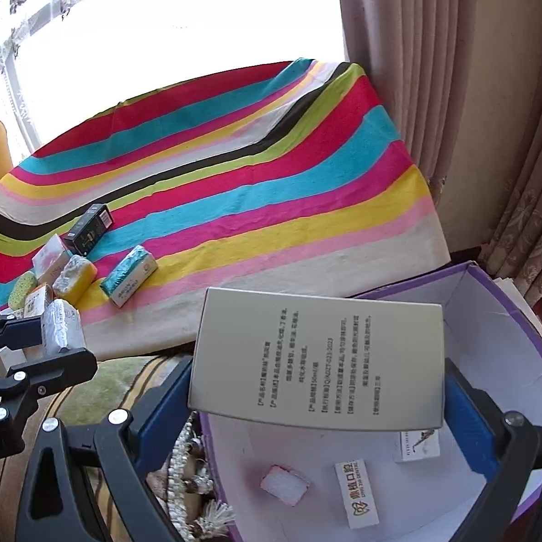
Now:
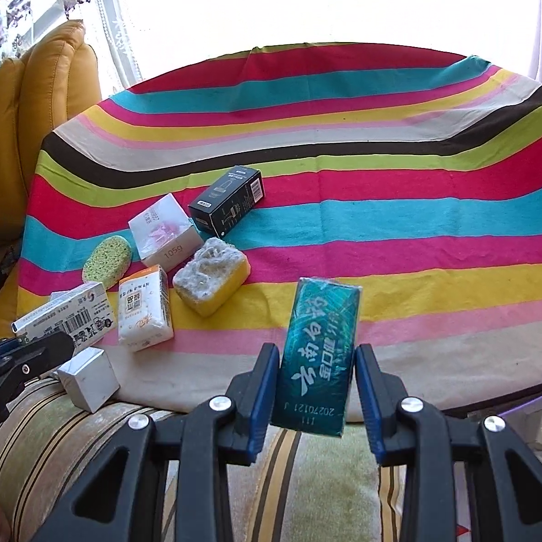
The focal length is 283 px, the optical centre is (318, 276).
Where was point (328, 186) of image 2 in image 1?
[153, 203]
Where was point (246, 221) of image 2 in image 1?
[100, 242]
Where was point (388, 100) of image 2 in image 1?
[223, 121]
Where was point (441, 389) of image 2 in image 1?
[198, 323]
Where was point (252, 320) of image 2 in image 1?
[95, 302]
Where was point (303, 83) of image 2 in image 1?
[157, 124]
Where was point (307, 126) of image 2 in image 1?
[157, 160]
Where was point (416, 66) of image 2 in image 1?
[248, 83]
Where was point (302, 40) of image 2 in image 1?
[155, 87]
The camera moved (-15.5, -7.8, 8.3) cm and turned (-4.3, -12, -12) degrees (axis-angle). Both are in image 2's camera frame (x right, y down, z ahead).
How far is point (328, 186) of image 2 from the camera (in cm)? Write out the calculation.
Same point in image 1: (153, 203)
Lens distortion: too large to triangulate
Estimated depth ≈ 33.0 cm
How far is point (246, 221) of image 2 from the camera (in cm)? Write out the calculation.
Same point in image 1: (100, 242)
Lens distortion: too large to triangulate
Estimated depth ≈ 30.3 cm
